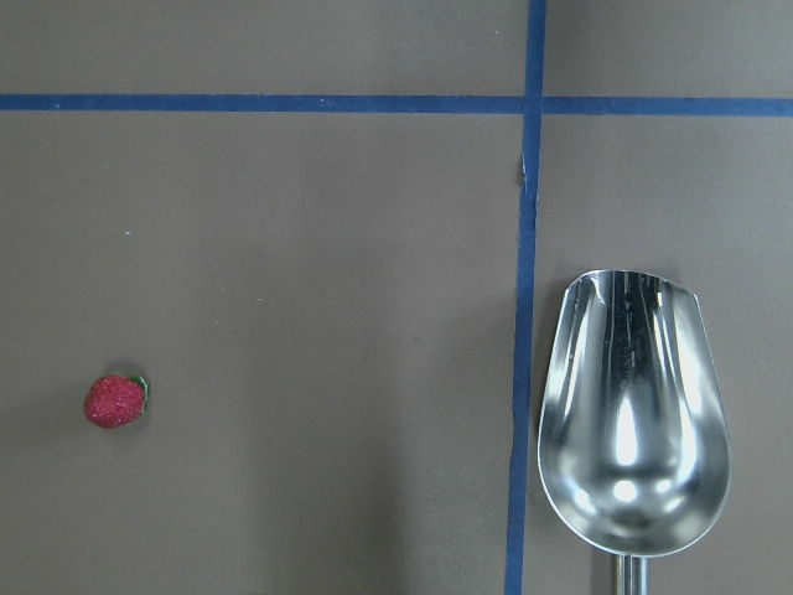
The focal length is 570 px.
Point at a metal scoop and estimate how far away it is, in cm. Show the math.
Position in the image: (635, 446)
Edges: (539, 432), (726, 432)
Span in the image = 726 - 539 = 187 px
True span: about 9.9 cm
Distance from the camera = focal length * true span / span in the image = 570 * 9.9 / 187 = 30.2 cm
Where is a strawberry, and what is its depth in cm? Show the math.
Position in the image: (117, 397)
Edges: (116, 374), (116, 427)
Span in the image = 427 - 374 = 53 px
True span: about 3.0 cm
Distance from the camera = focal length * true span / span in the image = 570 * 3.0 / 53 = 32.3 cm
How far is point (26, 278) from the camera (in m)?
0.356
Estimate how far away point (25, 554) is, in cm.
36.3
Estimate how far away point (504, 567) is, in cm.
34.4
